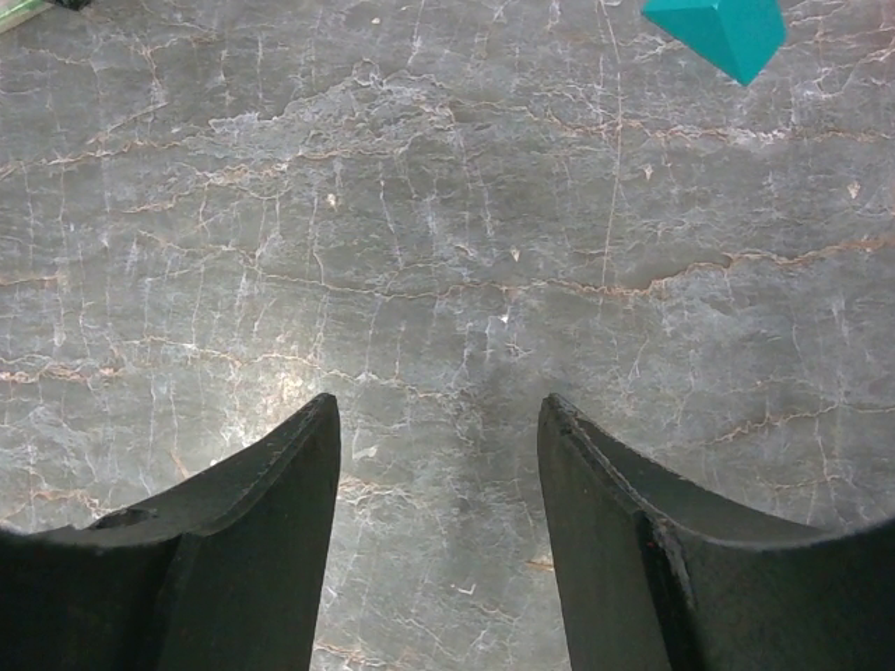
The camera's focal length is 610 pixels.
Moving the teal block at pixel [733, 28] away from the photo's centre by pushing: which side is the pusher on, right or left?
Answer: left
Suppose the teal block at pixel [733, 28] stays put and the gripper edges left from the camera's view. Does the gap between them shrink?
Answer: no
